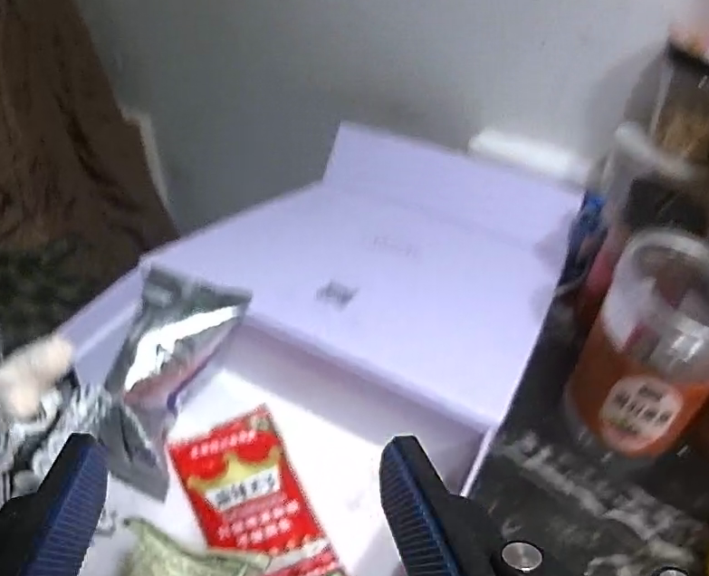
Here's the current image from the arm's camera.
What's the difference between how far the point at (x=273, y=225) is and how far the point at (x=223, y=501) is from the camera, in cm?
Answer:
approximately 13.8 centimetres
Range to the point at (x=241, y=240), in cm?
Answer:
approximately 36.0 centimetres
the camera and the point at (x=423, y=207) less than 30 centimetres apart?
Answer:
no
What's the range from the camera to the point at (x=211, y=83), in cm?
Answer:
approximately 68.7 centimetres
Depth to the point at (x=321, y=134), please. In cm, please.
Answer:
approximately 63.1 centimetres
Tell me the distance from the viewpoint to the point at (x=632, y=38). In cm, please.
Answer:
approximately 37.4 centimetres
